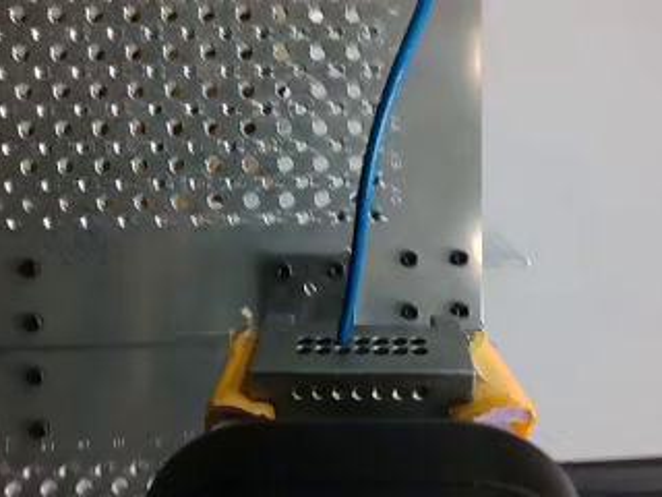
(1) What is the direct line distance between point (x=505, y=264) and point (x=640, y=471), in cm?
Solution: 16.4 cm
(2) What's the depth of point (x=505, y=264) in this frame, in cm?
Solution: 38.8 cm
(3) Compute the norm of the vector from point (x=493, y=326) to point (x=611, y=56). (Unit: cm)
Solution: 17.9 cm
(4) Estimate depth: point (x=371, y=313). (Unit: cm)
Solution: 35.7 cm
